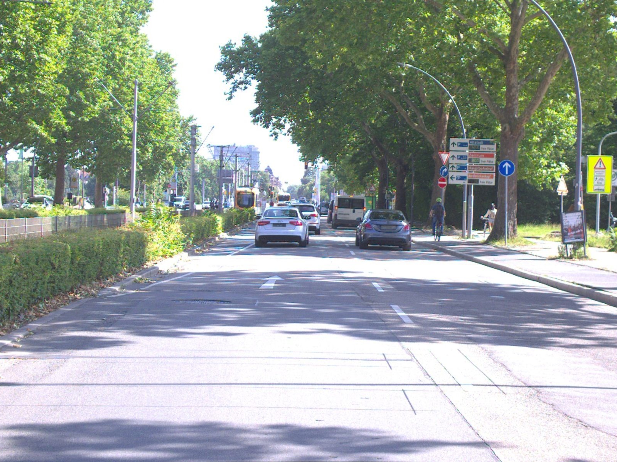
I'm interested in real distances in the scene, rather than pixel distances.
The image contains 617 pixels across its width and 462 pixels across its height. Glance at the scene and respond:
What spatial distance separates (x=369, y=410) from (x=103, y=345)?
4.37m

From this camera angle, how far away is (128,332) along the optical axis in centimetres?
1419

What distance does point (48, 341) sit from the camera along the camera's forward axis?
13353mm

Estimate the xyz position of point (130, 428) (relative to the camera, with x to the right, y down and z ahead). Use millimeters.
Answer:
(-1157, 1276, 8587)

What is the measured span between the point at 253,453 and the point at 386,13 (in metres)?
46.7

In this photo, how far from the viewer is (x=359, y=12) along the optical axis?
153ft

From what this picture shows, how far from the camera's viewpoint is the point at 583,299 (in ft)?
75.2

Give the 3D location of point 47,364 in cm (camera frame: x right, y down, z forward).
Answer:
(-231, 118, 1170)

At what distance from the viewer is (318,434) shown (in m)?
8.45

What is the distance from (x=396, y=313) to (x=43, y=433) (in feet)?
31.1

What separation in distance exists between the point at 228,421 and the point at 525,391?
2908 mm

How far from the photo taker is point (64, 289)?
18.0m

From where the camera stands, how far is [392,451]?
7998mm

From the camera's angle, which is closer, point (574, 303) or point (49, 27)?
point (574, 303)

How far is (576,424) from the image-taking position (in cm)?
917

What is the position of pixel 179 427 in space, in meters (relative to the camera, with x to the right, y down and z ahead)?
(-0.84, 1.27, 8.61)

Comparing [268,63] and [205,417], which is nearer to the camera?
[205,417]

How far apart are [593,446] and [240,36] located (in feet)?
228

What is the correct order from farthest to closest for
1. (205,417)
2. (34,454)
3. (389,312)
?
(389,312)
(205,417)
(34,454)

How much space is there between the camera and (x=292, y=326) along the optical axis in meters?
15.1

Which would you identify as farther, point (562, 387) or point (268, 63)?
point (268, 63)

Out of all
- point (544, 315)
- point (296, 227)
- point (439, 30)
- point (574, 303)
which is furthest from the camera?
point (439, 30)

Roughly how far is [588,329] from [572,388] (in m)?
6.08
